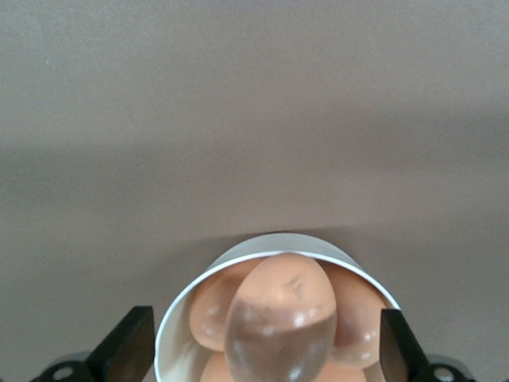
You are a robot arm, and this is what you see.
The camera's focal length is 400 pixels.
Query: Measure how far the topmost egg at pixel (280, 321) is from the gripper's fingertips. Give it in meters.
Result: ~0.018 m.
